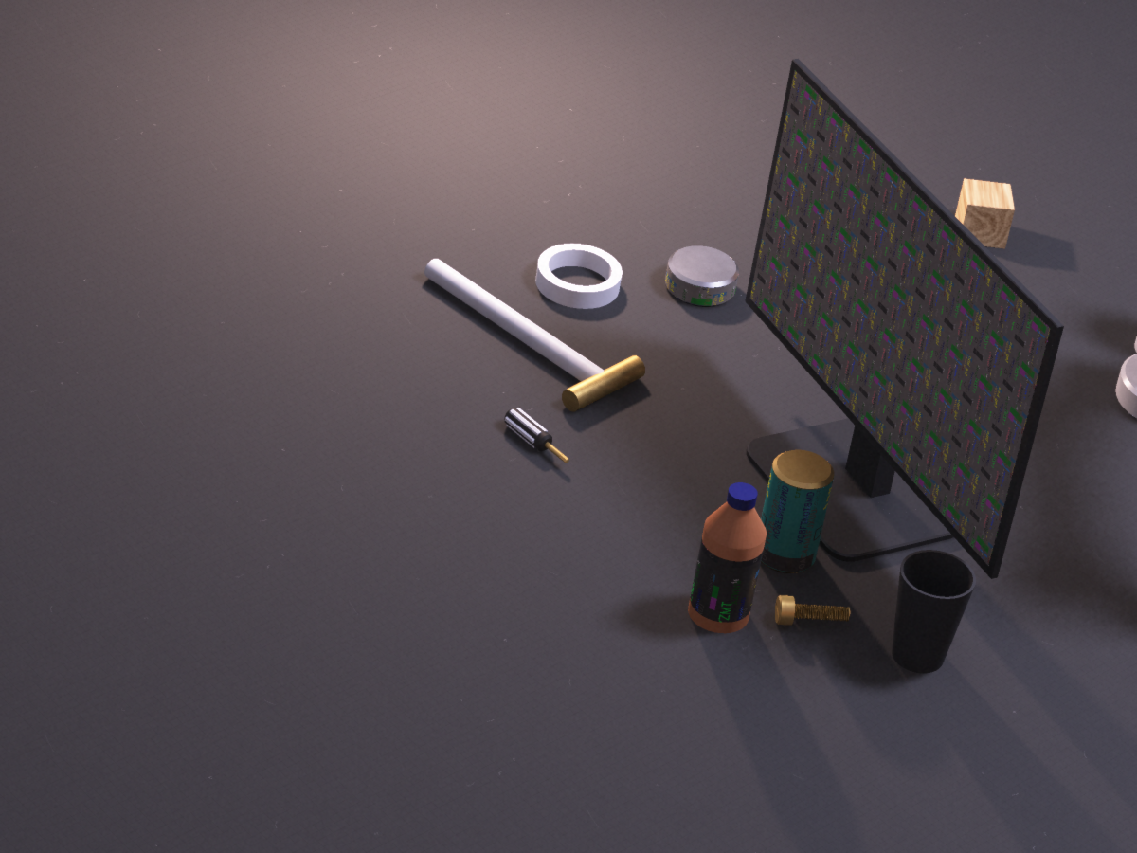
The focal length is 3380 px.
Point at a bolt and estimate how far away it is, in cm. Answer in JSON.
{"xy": [807, 611], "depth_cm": 353.1}
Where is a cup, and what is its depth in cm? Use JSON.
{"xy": [929, 607], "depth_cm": 344.0}
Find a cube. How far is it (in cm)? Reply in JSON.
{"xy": [986, 210], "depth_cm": 414.7}
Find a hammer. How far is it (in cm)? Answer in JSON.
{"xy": [540, 340], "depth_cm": 385.7}
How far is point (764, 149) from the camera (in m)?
4.30
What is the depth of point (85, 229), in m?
3.96
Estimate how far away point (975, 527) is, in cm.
352.2
